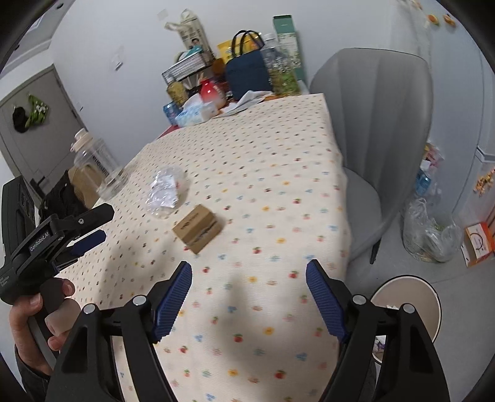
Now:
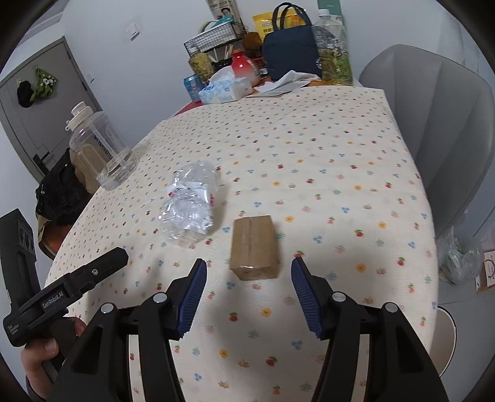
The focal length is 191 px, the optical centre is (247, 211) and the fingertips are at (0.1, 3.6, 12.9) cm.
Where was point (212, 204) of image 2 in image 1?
[178, 187]
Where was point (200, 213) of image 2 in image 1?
[170, 195]
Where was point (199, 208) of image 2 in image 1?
[170, 192]
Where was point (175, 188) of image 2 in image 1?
[156, 183]
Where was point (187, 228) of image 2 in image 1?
[163, 205]
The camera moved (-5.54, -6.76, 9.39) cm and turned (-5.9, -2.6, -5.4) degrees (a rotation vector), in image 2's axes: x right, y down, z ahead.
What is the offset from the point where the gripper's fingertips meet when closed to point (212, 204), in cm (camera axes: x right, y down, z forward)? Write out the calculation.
In image 1: (178, 187)
Lens distortion: small
Corrected for the turn = (178, 187) rotated by (5.9, 2.6, 5.4) degrees = (190, 161)
Shift in y = 161 - 204 = -43 px
Pixels from centre = 161 - 211 = -50 px
Depth = (focal length * move down - pixels from centre * move ahead) / shift = (191 * (-6.76) - (-50) * 9.39) / (-43) = (-1291.16 - (-469.5)) / (-43) = -821.66 / (-43) = 19.1 cm
Right of the camera = (x - centre x) * depth / focal length = (212 - 247) * 19.1 / 191 = -3.5 cm
Down from the camera = (y - centre y) * depth / focal length = (204 - 211) * 19.1 / 191 = -0.7 cm
Offset = (right, down, depth) - fingertips = (-3.5, -0.7, 19.1) - (0.1, 3.6, 12.9) = (-3.6, -4.3, 6.2) cm
Between the fingers? no
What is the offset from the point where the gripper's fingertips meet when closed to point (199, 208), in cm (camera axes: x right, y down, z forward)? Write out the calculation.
In image 1: (170, 192)
Lens distortion: too large to triangulate
Depth ~ 18.5 cm
Right of the camera ~ -4.8 cm
Down from the camera ~ -0.3 cm
Offset = (right, down, depth) - fingertips = (-4.8, -0.3, 18.5) - (0.1, 3.6, 12.9) = (-4.9, -3.9, 5.6) cm
Between the fingers? no
